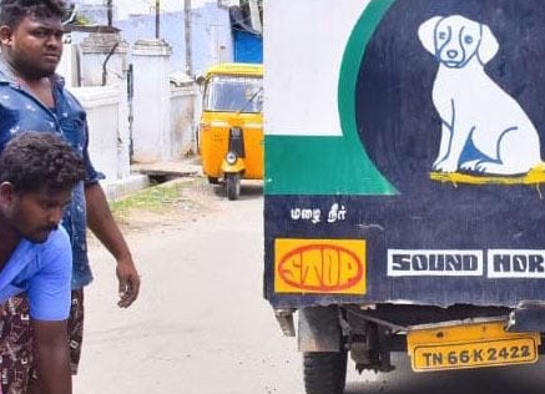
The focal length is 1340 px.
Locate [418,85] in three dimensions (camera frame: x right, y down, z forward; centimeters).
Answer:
(67, -51, 611)

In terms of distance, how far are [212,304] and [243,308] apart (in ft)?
1.04

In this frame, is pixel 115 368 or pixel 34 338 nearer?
pixel 34 338

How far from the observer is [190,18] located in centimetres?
4211

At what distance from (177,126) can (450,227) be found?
20259mm

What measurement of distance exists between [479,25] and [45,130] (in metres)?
2.13

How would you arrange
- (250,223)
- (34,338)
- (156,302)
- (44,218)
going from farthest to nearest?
1. (250,223)
2. (156,302)
3. (34,338)
4. (44,218)

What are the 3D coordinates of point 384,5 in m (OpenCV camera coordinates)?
(0.51, -0.87, 6.10)

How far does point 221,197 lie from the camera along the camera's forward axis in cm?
2131

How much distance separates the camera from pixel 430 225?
6158 mm

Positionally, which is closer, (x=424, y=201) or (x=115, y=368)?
(x=424, y=201)

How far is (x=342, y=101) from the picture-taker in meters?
6.14

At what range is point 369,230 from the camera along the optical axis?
20.3 ft

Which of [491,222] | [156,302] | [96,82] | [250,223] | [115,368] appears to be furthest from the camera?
[96,82]

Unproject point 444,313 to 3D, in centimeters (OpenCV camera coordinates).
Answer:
(82, 55, 632)

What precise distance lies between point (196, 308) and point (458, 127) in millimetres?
5054

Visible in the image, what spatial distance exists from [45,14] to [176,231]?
11.6m

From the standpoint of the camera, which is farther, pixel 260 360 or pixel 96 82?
pixel 96 82

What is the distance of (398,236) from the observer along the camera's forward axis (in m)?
6.17

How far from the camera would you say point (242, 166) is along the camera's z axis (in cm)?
2092

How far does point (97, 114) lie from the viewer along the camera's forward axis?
20.1m

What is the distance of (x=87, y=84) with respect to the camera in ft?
79.9

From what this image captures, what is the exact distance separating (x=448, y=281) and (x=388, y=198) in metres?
0.47
